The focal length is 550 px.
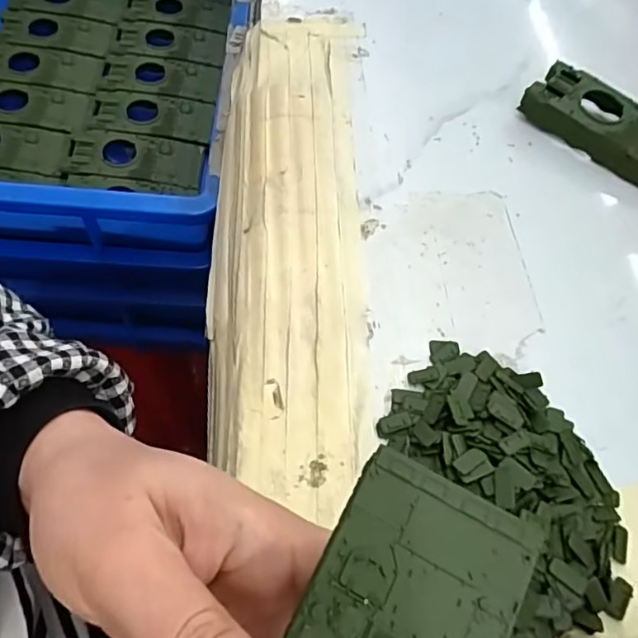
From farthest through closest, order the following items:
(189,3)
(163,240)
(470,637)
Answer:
(189,3) → (163,240) → (470,637)

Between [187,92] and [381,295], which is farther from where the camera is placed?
[187,92]

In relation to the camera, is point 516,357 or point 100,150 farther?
point 100,150

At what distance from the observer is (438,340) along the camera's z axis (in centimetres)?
27.6

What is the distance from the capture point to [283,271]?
10.83 inches

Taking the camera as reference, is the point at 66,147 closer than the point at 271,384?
No

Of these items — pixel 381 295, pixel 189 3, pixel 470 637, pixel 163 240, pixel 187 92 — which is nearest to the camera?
pixel 470 637

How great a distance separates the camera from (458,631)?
138 millimetres

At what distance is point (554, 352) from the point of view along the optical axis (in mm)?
281

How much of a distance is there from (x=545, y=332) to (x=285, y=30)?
266 millimetres

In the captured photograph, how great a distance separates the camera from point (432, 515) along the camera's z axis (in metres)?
0.146

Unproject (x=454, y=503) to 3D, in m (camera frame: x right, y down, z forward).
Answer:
(0.034, 0.047, 0.147)

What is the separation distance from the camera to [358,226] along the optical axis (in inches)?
11.92

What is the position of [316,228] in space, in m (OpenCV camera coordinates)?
(-0.002, -0.048, 0.292)

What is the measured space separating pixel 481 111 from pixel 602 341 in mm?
165

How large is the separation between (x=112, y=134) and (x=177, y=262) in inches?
4.93

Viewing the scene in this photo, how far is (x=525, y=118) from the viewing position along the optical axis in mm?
355

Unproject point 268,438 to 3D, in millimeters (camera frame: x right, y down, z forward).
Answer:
(-22, 52, 244)

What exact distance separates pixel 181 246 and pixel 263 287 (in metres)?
0.154

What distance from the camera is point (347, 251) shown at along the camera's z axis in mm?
291

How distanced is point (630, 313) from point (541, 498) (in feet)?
0.403

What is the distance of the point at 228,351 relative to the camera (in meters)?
0.264
